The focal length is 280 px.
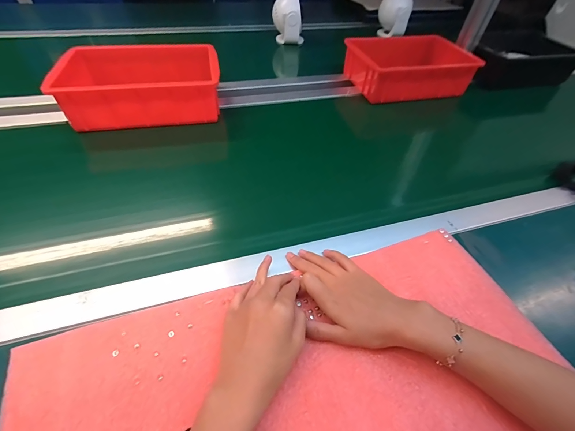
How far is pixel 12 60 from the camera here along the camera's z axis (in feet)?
3.613

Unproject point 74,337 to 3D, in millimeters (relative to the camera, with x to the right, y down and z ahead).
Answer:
(-218, 125, 292)

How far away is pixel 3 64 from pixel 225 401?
153.0 centimetres

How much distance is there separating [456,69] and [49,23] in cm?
243.9

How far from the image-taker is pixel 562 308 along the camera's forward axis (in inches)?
13.67

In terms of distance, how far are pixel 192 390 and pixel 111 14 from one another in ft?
8.519

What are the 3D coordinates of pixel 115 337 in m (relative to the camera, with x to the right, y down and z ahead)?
(-0.177, 0.126, 0.293)

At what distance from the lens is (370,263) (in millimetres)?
366

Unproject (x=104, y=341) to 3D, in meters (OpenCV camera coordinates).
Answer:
(-0.186, 0.128, 0.289)

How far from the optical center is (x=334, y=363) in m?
0.287

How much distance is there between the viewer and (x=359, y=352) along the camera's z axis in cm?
29.5

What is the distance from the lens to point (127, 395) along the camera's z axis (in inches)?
10.33

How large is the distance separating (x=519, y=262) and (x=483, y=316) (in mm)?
124

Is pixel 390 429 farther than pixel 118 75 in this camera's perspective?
No

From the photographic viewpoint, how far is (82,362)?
275 mm

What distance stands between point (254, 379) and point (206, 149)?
527 millimetres

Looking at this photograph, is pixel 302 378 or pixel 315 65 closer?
pixel 302 378

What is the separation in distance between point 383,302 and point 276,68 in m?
0.958

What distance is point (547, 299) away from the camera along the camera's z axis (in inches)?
14.02

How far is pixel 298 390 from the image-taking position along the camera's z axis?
271 mm

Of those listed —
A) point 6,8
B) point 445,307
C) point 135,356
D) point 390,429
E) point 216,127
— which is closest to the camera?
point 390,429

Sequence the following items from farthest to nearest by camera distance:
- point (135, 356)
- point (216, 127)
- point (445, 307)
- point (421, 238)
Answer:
point (216, 127), point (421, 238), point (445, 307), point (135, 356)

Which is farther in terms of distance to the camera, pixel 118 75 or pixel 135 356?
pixel 118 75
